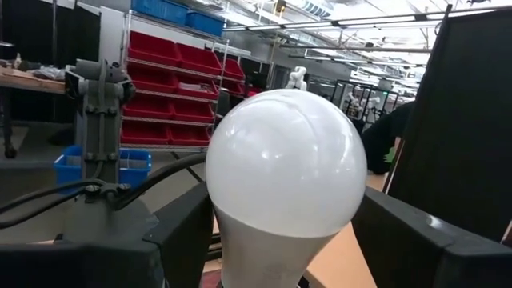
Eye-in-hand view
Is the lightbulb seen at 286,171 less than 40 mm from the gripper's fingertips? Answer yes or no.
yes
